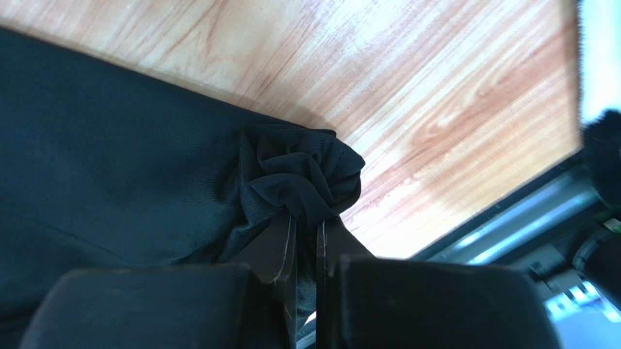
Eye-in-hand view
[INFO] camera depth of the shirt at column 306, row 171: 142 mm.
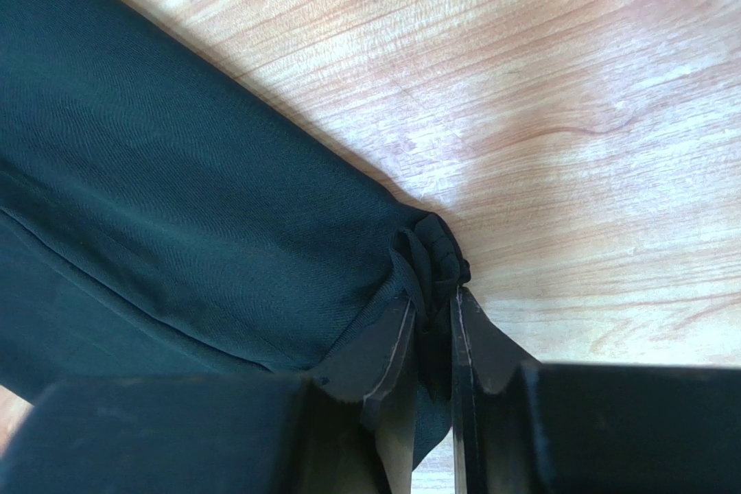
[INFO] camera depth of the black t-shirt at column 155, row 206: 165 mm.
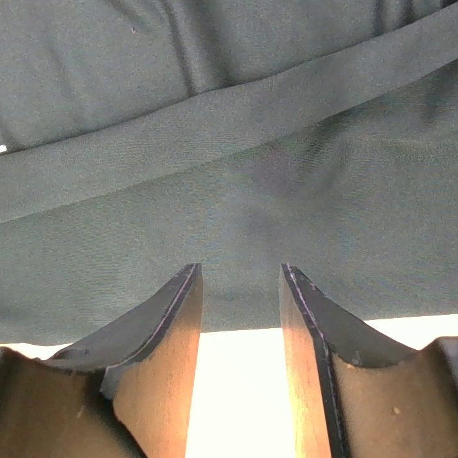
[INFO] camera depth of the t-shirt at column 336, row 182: 179 mm.
